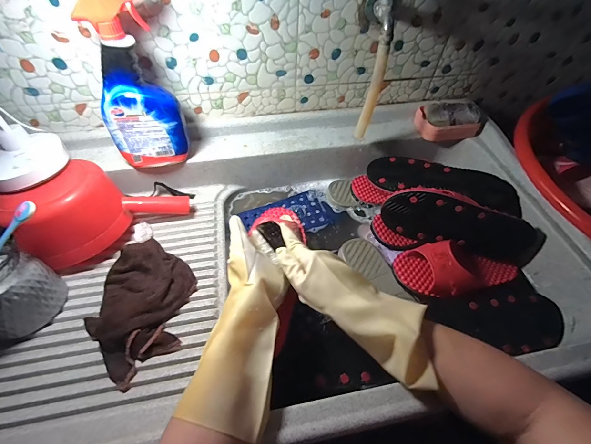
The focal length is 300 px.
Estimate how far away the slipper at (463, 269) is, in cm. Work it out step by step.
Edges: (404, 288), (513, 265)
Actual size parallel to the image plane ≈ 19.4 cm
Size in pixels = √((513 − 404)² + (288 − 265)²) = 111 px
Distance = focal length × actual size ÷ size in pixels = 300 × 19.4 ÷ 111 = 52.4 cm
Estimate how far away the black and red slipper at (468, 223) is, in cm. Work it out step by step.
Edges: (375, 217), (545, 239)
Actual size parallel to the image plane ≈ 31.2 cm
Size in pixels = √((545 − 375)² + (239 − 217)²) = 171 px
Distance = focal length × actual size ÷ size in pixels = 300 × 31.2 ÷ 171 = 54.7 cm
